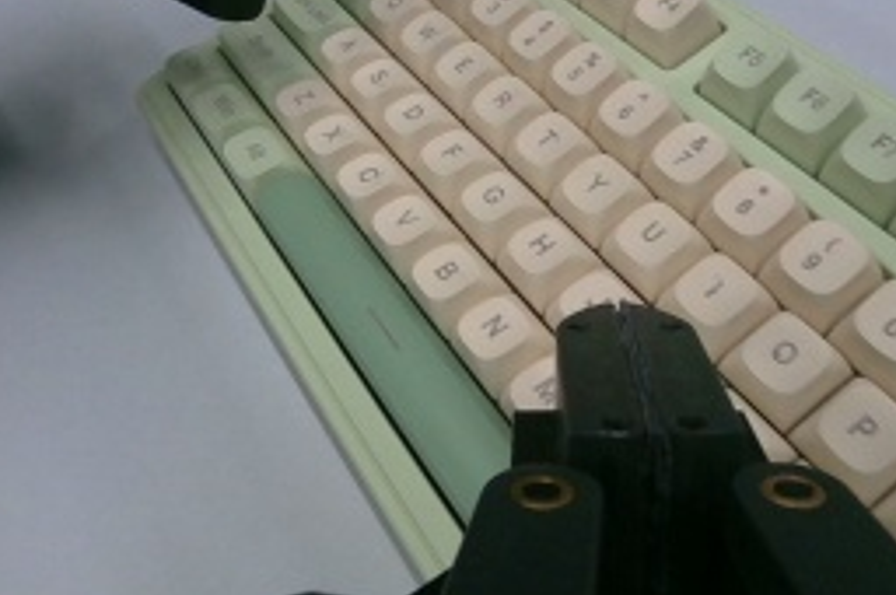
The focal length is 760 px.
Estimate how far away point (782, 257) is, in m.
0.149
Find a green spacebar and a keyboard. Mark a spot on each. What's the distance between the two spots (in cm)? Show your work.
Green spacebar: pixel (442, 411), depth ≈ 15.0 cm
Keyboard: pixel (505, 134), depth ≈ 18.6 cm
Gap across the image ≈ 6.4 cm
Depth gap = 18.6 − 15.0 = 3.6 cm
Total distance = √(gap across the image² + depth gap²) = √(6.4² + 3.6²) = 7.3 cm
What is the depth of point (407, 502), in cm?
14.7
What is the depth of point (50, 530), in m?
0.181
